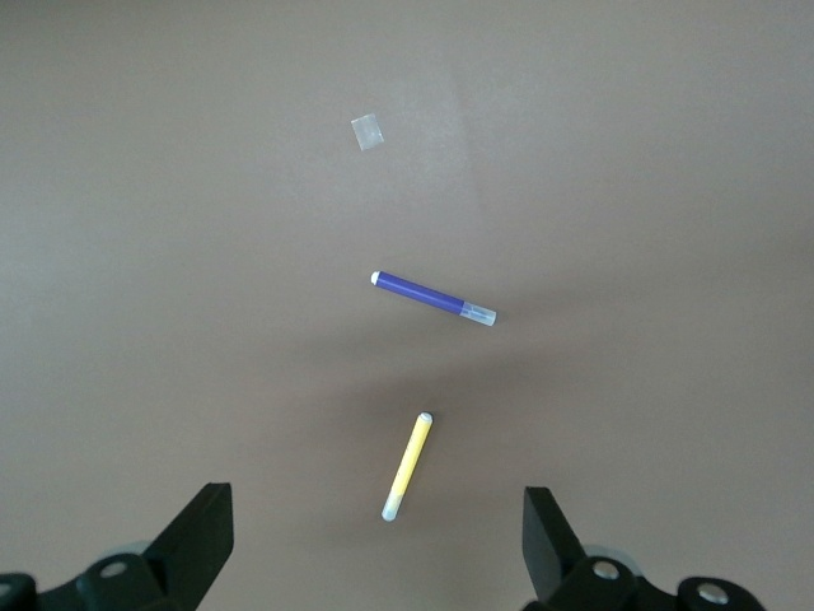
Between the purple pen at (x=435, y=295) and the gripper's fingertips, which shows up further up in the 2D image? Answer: The purple pen at (x=435, y=295).
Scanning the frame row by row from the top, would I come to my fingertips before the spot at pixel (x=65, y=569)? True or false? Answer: True.
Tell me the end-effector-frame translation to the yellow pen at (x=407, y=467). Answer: 0.6cm right / 14.0cm down / 36.0cm forward.
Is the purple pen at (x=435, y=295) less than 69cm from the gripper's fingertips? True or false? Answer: True.
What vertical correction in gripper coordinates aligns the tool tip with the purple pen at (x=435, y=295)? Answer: 4.8cm up.
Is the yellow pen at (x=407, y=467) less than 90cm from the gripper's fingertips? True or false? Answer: True.
